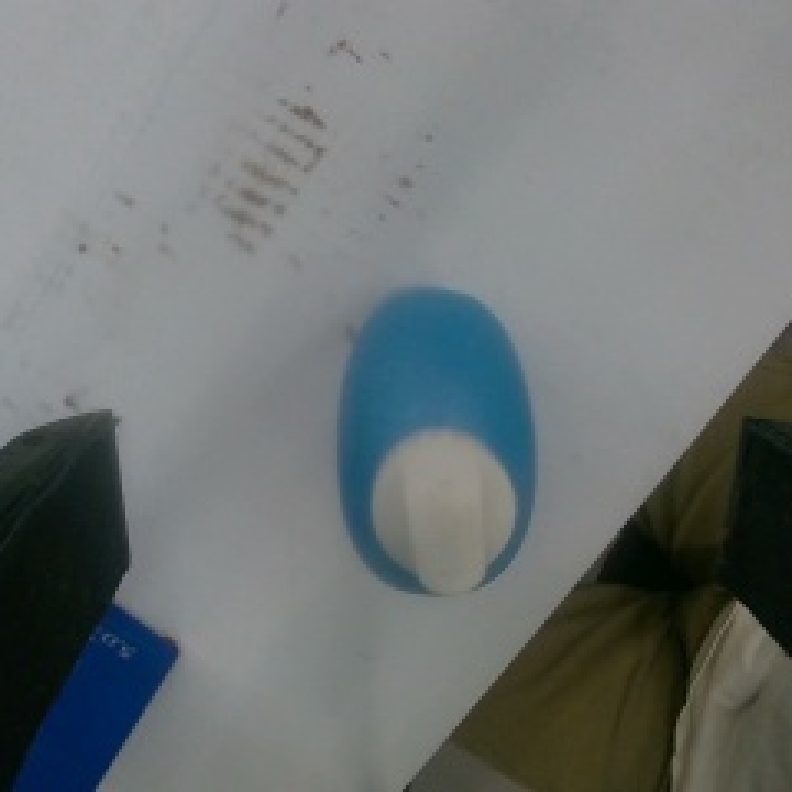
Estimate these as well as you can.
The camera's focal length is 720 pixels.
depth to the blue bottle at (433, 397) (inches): 7.1
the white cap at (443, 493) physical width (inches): 1.3
